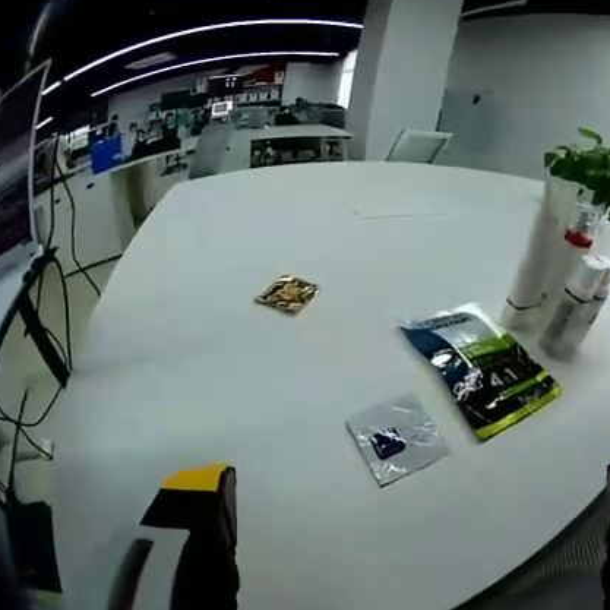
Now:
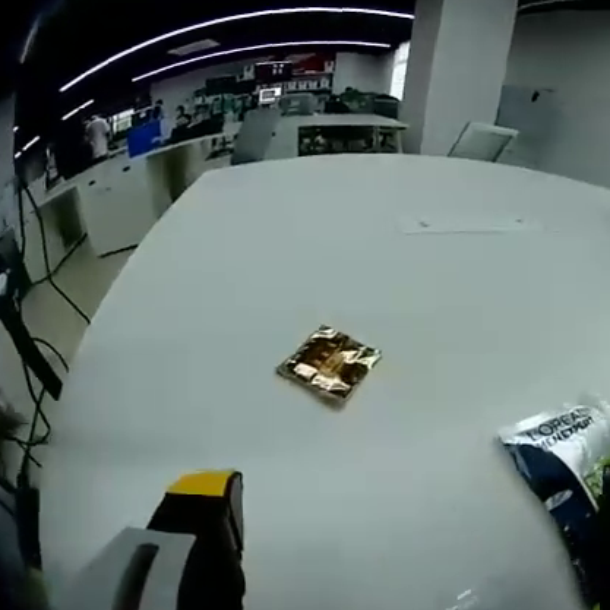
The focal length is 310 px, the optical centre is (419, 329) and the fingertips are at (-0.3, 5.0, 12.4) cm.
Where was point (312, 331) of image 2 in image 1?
[276, 278]
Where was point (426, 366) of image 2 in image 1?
[352, 294]
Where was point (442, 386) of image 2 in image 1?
[362, 303]
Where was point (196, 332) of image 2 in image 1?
[194, 286]
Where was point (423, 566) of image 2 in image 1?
[348, 392]
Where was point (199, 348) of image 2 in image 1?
[197, 295]
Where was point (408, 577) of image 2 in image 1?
[338, 397]
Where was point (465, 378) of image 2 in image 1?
[379, 298]
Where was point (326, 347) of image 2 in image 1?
[286, 286]
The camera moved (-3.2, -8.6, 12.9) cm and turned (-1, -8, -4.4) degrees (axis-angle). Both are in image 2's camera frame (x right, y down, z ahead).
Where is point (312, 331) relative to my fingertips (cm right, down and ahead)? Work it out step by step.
In image 1: (276, 278)
Lens distortion: too large to triangulate
Depth by eye ≈ 26.4 cm
Right of the camera ≈ -9.5 cm
Down from the camera ≈ 0.2 cm
From the fingertips = (right, down, depth) - fingertips = (-9.5, 0.2, 26.4) - (-0.3, 5.0, 12.4) = (-9.2, -4.8, 14.0) cm
Between the fingers? no
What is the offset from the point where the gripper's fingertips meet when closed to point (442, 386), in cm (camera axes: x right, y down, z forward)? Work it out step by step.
In image 1: (362, 303)
Lens distortion: small
With the camera's turn undone = (362, 303) rotated by (1, 8, 4.4) degrees = (408, 295)
Disparity in y = 295 - 386 = -91 px
Pixels from centre = 295 - 329 = -34 px
Depth = (focal length * move down - pixels from centre * move ahead) / disparity = (310 * (-8.6) - (-34) * 12.9) / (-91) = (-2666 - (-438.6)) / (-91) = -2227.4 / (-91) = 24.5 cm
Right of the camera = (x - centre x) * depth / focal length = (442 - 419) * 24.5 / 310 = 1.8 cm
Down from the camera = (y - centre y) * depth / focal length = (386 - 329) * 24.5 / 310 = 4.5 cm
From the fingertips = (right, down, depth) - fingertips = (1.8, 4.5, 24.5) - (-0.3, 5.0, 12.4) = (2.1, -0.5, 12.1) cm
Between the fingers? no
